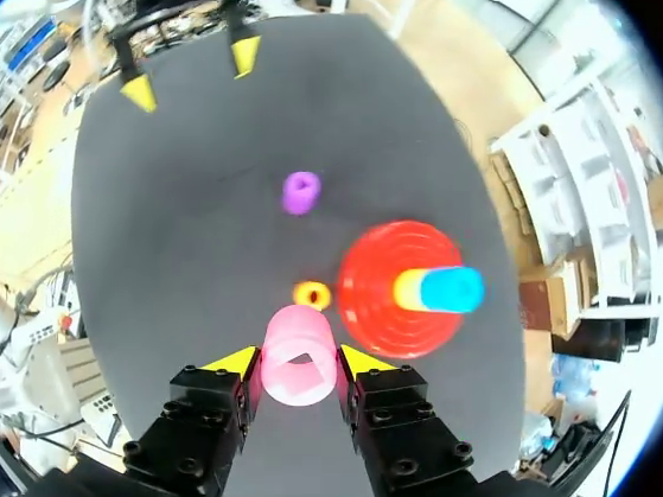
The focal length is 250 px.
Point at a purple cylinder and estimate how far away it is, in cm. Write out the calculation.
Position in the image: (301, 189)
Edges: (284, 191), (318, 195)
Apparent span = √((318 - 284)² + (195 - 191)²) = 34 px
Real span ≈ 3.5 cm
Depth = focal length × real span / apparent span = 250 × 3.5 / 34 = 25.7 cm
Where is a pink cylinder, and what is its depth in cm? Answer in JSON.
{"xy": [295, 378], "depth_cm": 9.6}
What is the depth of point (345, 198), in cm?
30.4
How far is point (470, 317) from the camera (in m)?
0.298
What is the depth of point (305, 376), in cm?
9.7
